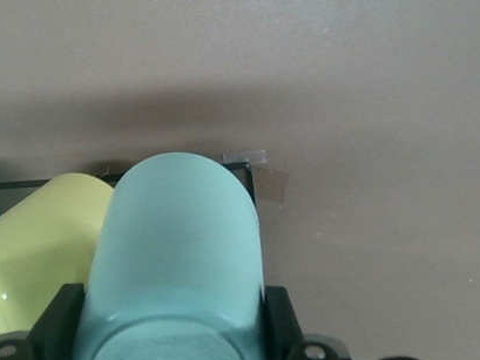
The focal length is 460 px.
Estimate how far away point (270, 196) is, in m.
0.332
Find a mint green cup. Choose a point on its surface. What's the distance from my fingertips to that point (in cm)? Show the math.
Where the fingertips would meet: at (177, 307), depth ~ 16.4 cm
Mint green cup: at (169, 351), depth ~ 11.8 cm
Forward = object depth - fingertip depth = 11.8 - 16.4 = -4.6 cm
Right of the fingertips ~ 0.1 cm
Down from the fingertips ~ -0.5 cm
Straight-line distance = sqrt(forward**2 + right**2 + down**2) = sqrt((-4.6)**2 + 0.1**2 + (-0.5)**2) = 4.6 cm
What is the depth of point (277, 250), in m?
0.341
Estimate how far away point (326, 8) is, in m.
0.302
